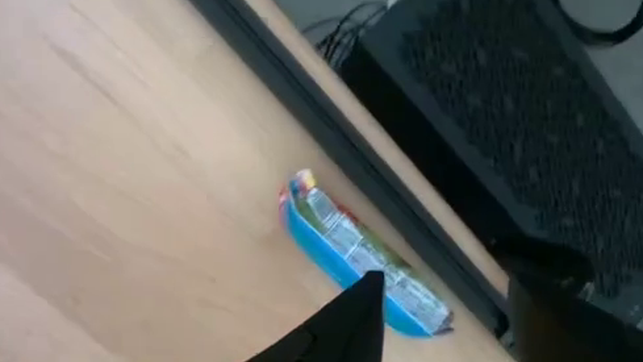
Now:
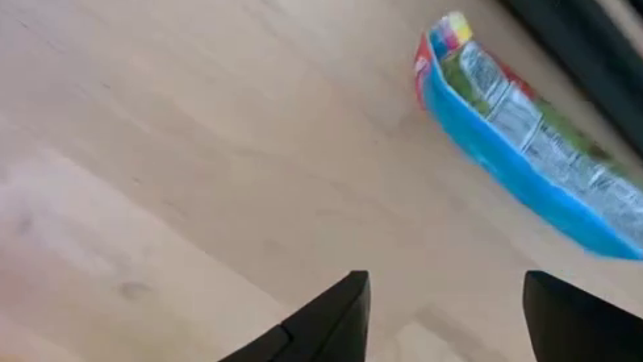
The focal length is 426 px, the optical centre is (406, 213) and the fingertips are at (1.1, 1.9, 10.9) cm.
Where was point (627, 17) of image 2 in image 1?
[415, 181]
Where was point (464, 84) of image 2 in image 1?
[310, 214]
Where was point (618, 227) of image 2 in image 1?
[414, 313]
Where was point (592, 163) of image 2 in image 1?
[396, 269]
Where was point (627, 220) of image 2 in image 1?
[420, 309]
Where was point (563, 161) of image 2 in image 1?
[376, 267]
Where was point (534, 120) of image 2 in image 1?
[357, 239]
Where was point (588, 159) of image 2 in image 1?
[393, 267]
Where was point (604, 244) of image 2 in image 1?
[405, 326]
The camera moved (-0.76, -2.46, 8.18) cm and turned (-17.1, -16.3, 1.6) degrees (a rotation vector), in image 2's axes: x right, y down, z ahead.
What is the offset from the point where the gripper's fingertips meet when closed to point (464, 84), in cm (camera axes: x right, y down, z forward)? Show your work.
In image 1: (310, 214)
Lens distortion: small
Without the rotation = (310, 214) rotated by (17.1, 16.3, -1.6) degrees = (430, 85)
Parallax in x = 430 - 464 = -34 px
Pixels from centre = 430 - 406 = 24 px
Depth = (focal length × move right - pixels from centre × move ahead) / parallax = (426 × (-0.76) - 24 × 8.18) / (-34) = (-323.76 - 196.32) / (-34) = -520.08 / (-34) = 15.3 cm
Right of the camera = (x - centre x) × depth / focal length = (464 - 406) × 15.3 / 426 = 2.1 cm
Down from the camera = (y - centre y) × depth / focal length = (84 - 213) × 15.3 / 426 = -4.6 cm
From the fingertips = (right, down, depth) - fingertips = (2.1, -4.6, 15.3) - (1.1, 1.9, 10.9) = (1.0, -6.5, 4.4) cm
Between the fingers? no
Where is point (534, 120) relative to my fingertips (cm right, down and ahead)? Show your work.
In image 1: (357, 239)
Lens distortion: small
Without the rotation = (357, 239) rotated by (17.1, 16.3, -1.6) degrees = (479, 108)
Parallax in x = 479 - 534 = -55 px
Pixels from centre = 479 - 406 = 73 px
Depth = (focal length × move right - pixels from centre × move ahead) / parallax = (426 × (-0.76) - 73 × 8.18) / (-55) = (-323.76 - 597.14) / (-55) = -920.9 / (-55) = 16.7 cm
Right of the camera = (x - centre x) × depth / focal length = (534 - 406) × 16.7 / 426 = 5.0 cm
Down from the camera = (y - centre y) × depth / focal length = (120 - 213) × 16.7 / 426 = -3.6 cm
From the fingertips = (right, down, depth) - fingertips = (5.0, -3.6, 16.7) - (1.1, 1.9, 10.9) = (3.9, -5.5, 5.8) cm
Between the fingers? no
